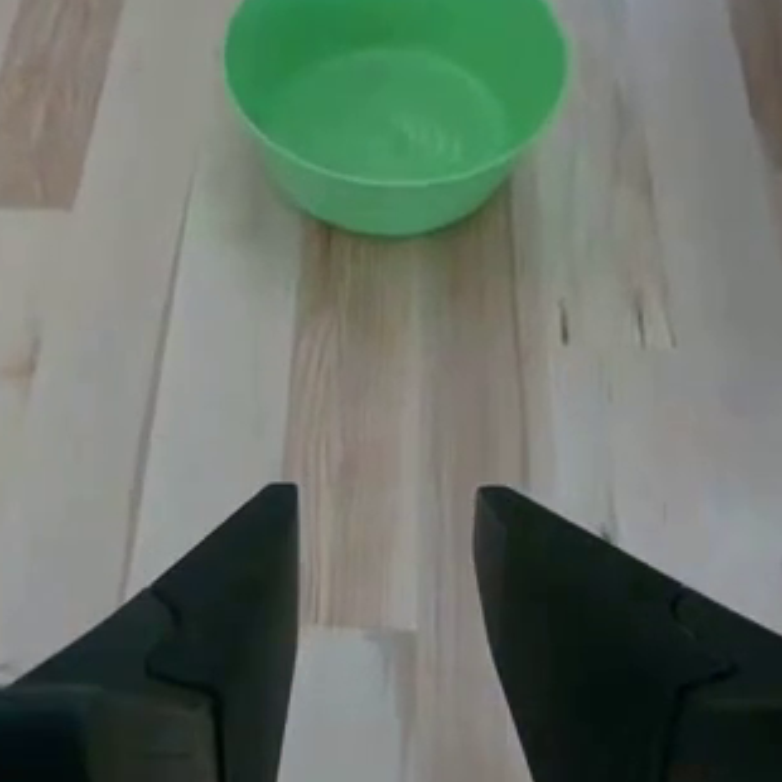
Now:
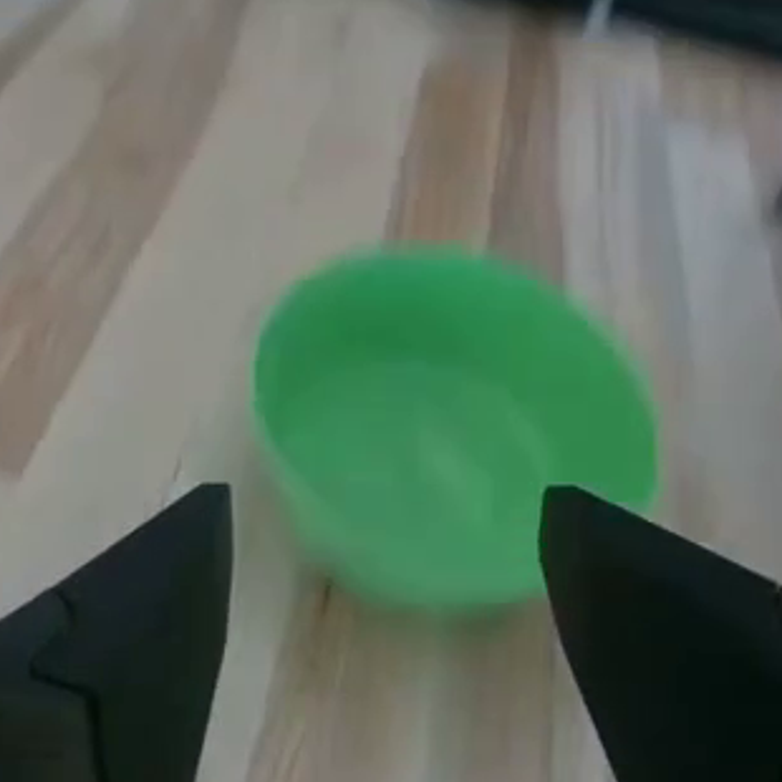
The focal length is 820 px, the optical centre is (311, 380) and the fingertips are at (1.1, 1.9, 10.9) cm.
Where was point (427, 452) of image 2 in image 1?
[391, 114]
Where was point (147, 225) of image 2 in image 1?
out of view
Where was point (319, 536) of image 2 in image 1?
[313, 195]
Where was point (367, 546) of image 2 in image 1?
[353, 195]
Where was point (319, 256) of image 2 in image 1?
out of view
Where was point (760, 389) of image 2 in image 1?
[687, 14]
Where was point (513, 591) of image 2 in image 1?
[477, 202]
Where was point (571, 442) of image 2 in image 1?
[508, 81]
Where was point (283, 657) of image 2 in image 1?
[301, 288]
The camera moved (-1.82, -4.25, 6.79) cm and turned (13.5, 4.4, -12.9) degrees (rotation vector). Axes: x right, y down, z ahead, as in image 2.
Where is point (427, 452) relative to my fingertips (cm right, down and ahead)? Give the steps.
In image 1: (391, 114)
Lens distortion: small
With the camera's turn undone = (391, 114) rotated by (-13.5, -4.4, 12.9) degrees = (359, 332)
Shift in y = 332 − 452 = -120 px
Pixels from centre = 332 − 380 = -48 px
Depth = (focal length × move down − pixels from centre × move ahead) / shift = (820 × (-4.25) − (-48) × 6.79) / (-120) = (-3485 − (-325.92)) / (-120) = -3159.08 / (-120) = 26.3 cm
Right of the camera = (x − centre x) × depth / focal length = (427 − 311) × 26.3 / 820 = 3.7 cm
Down from the camera = (y − centre y) × depth / focal length = (452 − 380) × 26.3 / 820 = 2.3 cm
Offset = (right, down, depth) − fingertips = (3.7, 2.3, 26.3) − (1.1, 1.9, 10.9) = (2.6, 0.4, 15.4) cm
Is that point where the fingertips would close? no
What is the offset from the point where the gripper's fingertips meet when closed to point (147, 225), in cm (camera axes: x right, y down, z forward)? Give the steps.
In image 1: out of view, so can't triangulate
Depth by eye ≈ 32.1 cm
Right of the camera = (x − centre x) × depth / focal length = (147 − 311) × 32.1 / 820 = -6.4 cm
Down from the camera = (y − centre y) × depth / focal length = (225 − 380) × 32.1 / 820 = -6.1 cm
Offset = (right, down, depth) − fingertips = (-6.4, -6.1, 32.1) − (1.1, 1.9, 10.9) = (-7.5, -8.0, 21.2) cm
Is that point where the fingertips would close? no
